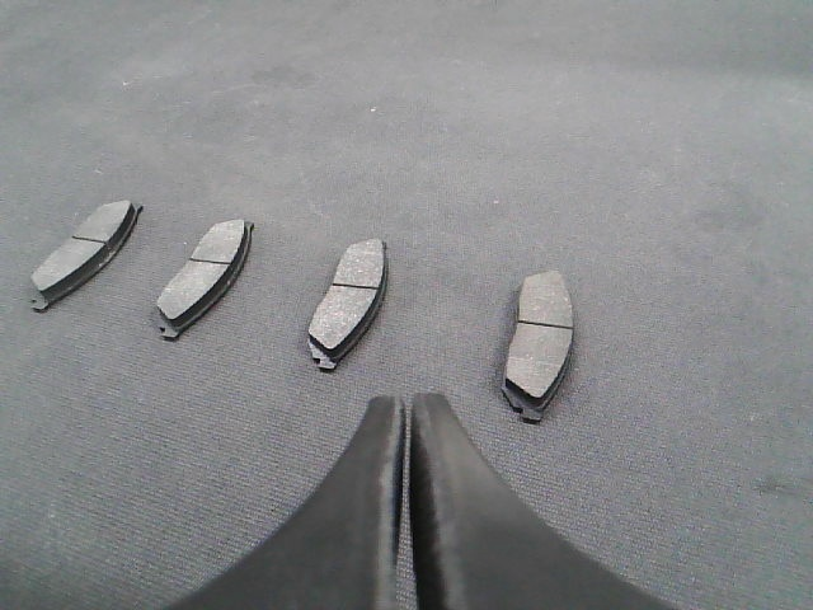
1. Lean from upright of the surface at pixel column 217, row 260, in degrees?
90°.
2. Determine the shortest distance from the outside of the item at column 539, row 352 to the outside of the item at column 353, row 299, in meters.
0.087m.
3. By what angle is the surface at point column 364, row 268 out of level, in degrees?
1°.
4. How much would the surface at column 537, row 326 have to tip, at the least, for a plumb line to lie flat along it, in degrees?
87°.
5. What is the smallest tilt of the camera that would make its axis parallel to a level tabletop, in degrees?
47°.
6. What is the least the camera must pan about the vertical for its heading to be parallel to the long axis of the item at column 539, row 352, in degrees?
20°.
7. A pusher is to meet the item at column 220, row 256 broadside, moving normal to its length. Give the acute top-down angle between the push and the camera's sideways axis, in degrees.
21°.
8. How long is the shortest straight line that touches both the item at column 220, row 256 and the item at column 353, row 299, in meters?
0.072m.
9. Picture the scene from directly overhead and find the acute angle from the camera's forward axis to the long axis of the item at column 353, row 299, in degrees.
21°.
